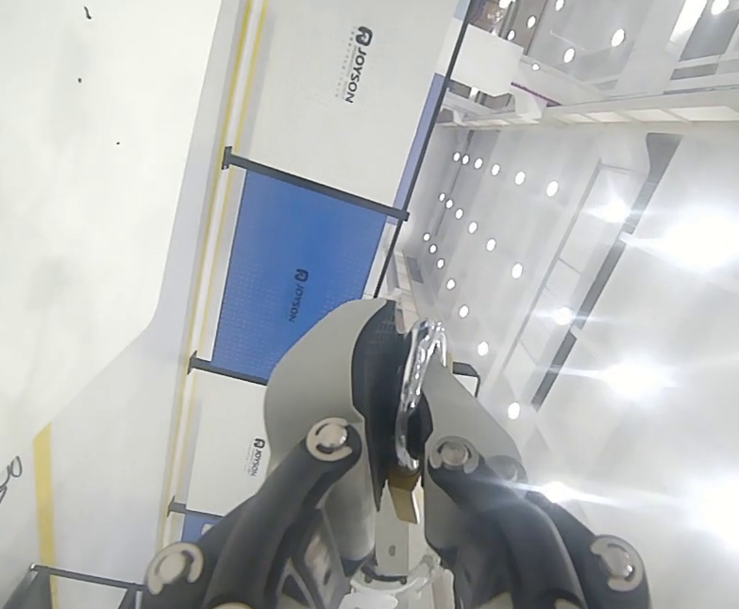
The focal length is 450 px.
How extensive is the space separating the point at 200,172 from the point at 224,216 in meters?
0.40

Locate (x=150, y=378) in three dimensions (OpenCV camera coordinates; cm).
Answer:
(-128.5, 43.6, 271.4)

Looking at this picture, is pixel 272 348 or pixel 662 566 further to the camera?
pixel 662 566

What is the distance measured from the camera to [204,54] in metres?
0.48

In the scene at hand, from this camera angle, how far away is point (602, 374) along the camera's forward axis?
5974 mm

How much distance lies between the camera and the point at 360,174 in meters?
2.85

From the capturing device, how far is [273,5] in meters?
2.57

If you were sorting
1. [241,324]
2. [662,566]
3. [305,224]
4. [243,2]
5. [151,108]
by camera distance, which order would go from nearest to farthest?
[151,108] < [243,2] < [305,224] < [241,324] < [662,566]

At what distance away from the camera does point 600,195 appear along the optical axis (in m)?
6.84

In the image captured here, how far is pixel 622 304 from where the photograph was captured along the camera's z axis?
233.05 inches

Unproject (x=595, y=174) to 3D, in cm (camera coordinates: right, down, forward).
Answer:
(354.2, -205.2, 695.3)

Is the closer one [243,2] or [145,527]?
[243,2]

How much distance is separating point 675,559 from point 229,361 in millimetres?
5038

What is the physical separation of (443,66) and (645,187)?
490.1 centimetres

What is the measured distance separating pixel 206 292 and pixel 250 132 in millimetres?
1136

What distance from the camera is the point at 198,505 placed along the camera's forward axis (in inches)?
162.82

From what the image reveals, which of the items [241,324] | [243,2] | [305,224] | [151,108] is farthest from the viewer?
[241,324]

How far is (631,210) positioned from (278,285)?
543.0 centimetres

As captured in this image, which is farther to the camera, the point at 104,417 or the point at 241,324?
the point at 241,324

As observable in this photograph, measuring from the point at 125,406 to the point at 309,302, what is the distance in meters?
1.29

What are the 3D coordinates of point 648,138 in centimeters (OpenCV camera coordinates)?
(391.5, -235.8, 612.9)

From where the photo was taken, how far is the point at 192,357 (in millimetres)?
3533

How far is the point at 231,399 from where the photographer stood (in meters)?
3.63
